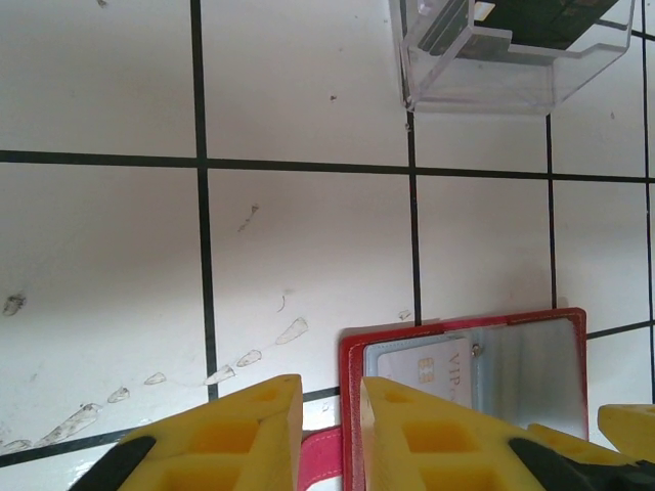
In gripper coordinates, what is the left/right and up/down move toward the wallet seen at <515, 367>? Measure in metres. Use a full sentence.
Aligning the claw with the wallet seen at <515, 367> in the tool frame takes 0.100 metres to the right and 0.081 metres down.
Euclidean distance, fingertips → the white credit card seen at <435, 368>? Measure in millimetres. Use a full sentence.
Measured from the fingertips, the white credit card seen at <435, 368> is 116 millimetres away.
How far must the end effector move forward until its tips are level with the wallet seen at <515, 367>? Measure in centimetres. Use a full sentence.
The fingertips would draw even with the wallet seen at <515, 367> after a forward move of 9.7 centimetres.
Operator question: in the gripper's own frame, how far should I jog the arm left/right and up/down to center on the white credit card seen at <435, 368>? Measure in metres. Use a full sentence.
The alignment correction needed for the white credit card seen at <435, 368> in the gripper's frame is 0.051 metres to the right and 0.067 metres down.
